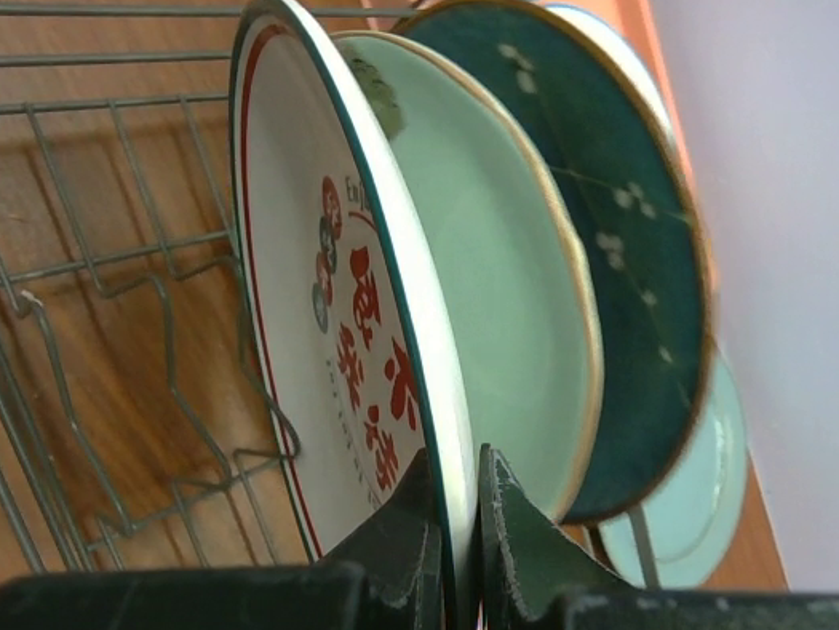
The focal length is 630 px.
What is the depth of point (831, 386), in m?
0.538
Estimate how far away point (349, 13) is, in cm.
34.7
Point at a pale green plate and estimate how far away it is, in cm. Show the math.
Pixel: (510, 261)
Edge pixels: (425, 47), (578, 489)
Size in the image = sqrt((578 - 425)^2 + (489 - 47)^2) = 468 px
Actual size: about 13.8 cm
Distance = focal length * actual size / size in the image = 630 * 13.8 / 468 = 18.6 cm
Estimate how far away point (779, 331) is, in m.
0.547
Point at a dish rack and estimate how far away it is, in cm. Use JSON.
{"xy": [109, 438], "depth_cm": 27.4}
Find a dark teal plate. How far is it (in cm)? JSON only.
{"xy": [606, 149], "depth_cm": 19.9}
